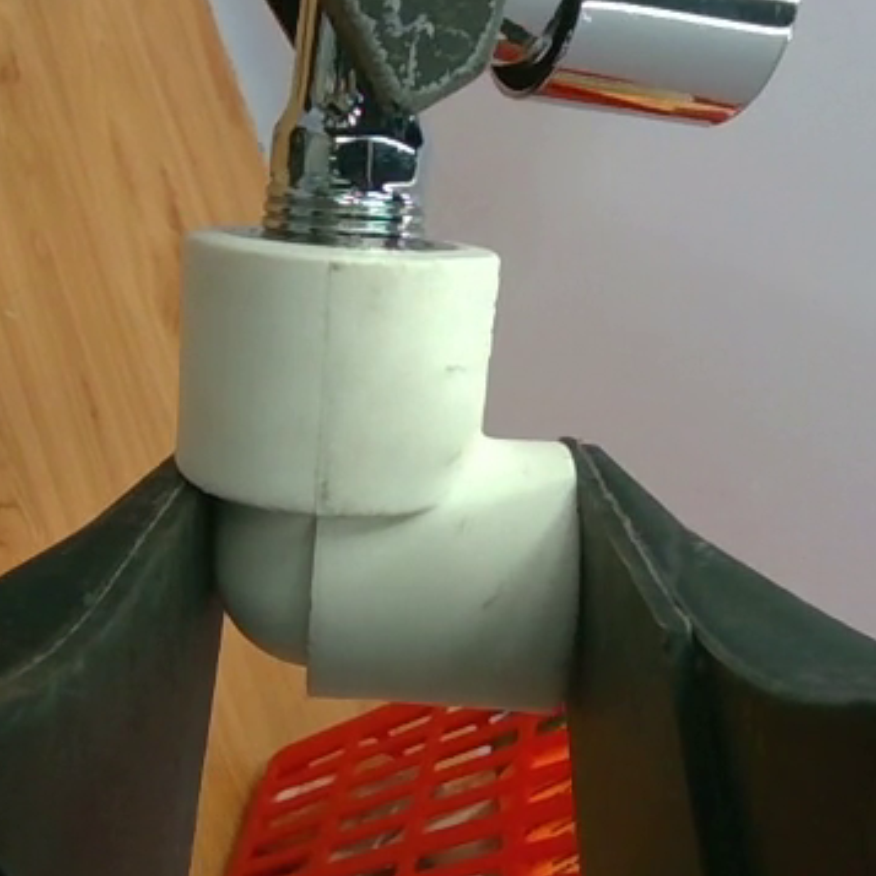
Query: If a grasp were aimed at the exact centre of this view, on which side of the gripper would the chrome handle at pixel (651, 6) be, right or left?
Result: right
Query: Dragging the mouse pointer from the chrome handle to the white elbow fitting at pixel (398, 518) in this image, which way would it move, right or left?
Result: left
